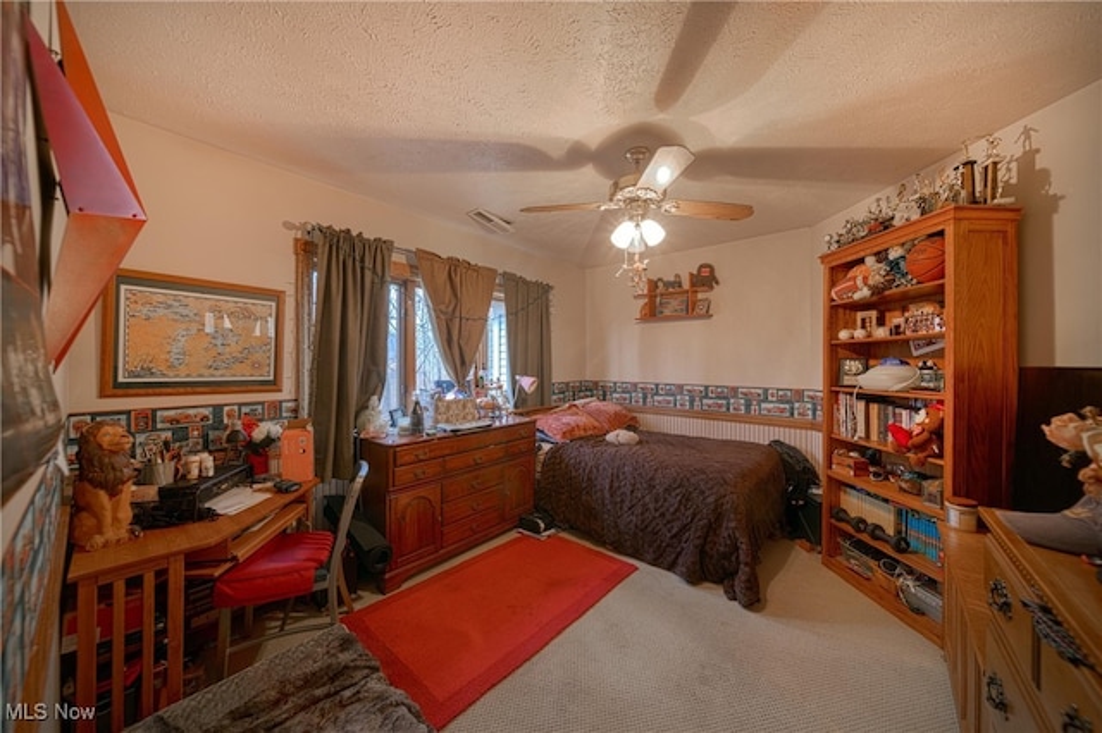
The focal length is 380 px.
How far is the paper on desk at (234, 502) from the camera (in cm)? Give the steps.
Edge pixels: (204, 505), (270, 493)
Real span ≈ 29.3 cm
Span in the image = sqrt((270 - 204)^2 + (505 - 493)^2) = 67 px
Depth = focal length * real span / span in the image = 380 * 29.3 / 67 = 166.2 cm
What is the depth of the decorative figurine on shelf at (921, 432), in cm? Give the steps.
Edge pixels: (941, 401), (914, 464)
Real span ≈ 34.8 cm
Span in the image = sqrt((941 - 914)^2 + (464 - 401)^2) = 69 px
Depth = focal length * real span / span in the image = 380 * 34.8 / 69 = 191.7 cm
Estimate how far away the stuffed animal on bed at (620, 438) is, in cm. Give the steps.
Edge pixels: (604, 437), (639, 437)
Real span ≈ 29.1 cm
Span in the image = 639 - 604 = 35 px
Depth = focal length * real span / span in the image = 380 * 29.1 / 35 = 315.9 cm
